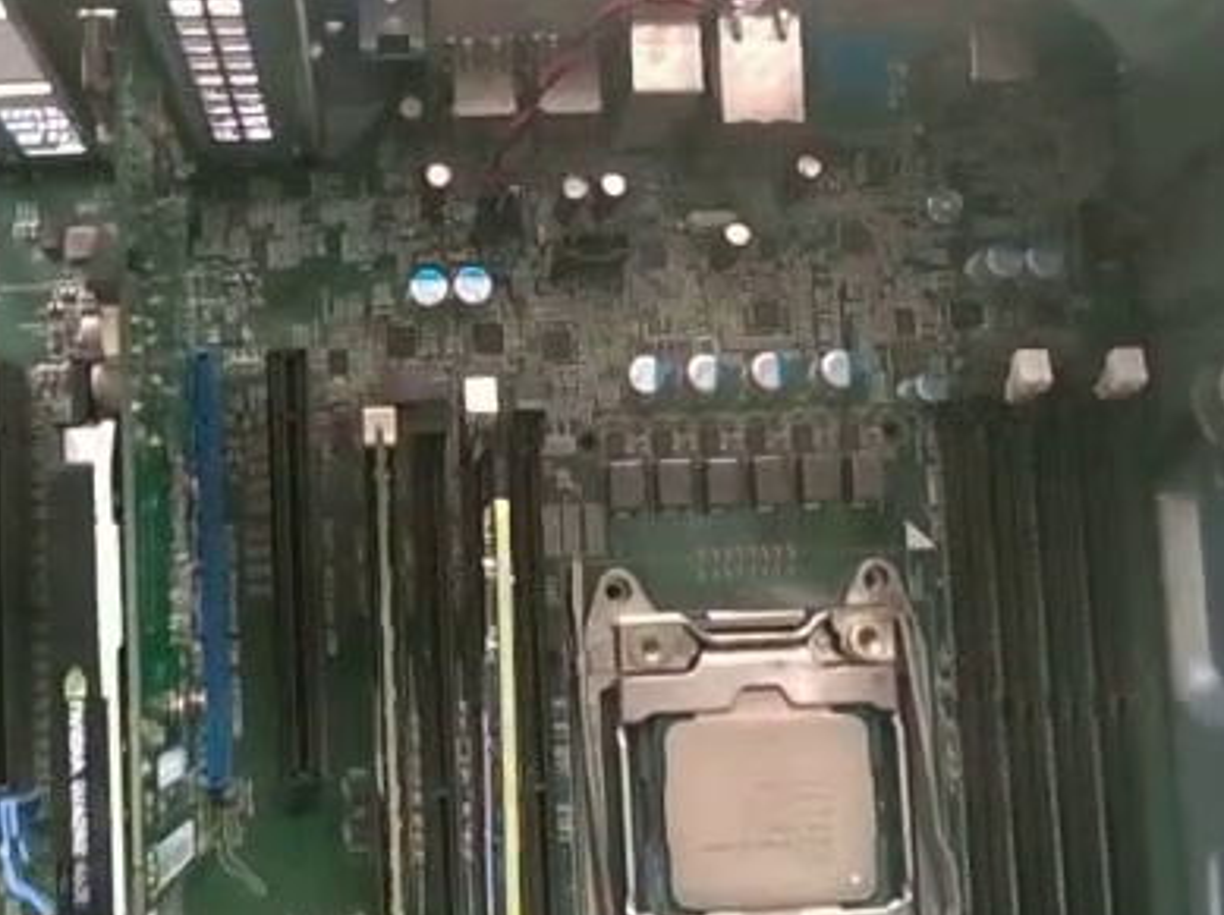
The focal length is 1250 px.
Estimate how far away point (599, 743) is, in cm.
26.6
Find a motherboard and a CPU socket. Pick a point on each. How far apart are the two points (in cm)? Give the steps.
Motherboard: at (457, 614), depth ~ 26.7 cm
CPU socket: at (766, 850), depth ~ 26.0 cm
Gap in the image plane ~ 8.1 cm
Depth gap = 26.7 - 26.0 = 0.7 cm
Straight-line distance = sqrt(gap in the image plane**2 + depth gap**2) = sqrt(8.1**2 + 0.7**2) = 8.1 cm
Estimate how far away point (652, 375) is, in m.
0.264
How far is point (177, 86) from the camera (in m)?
0.233
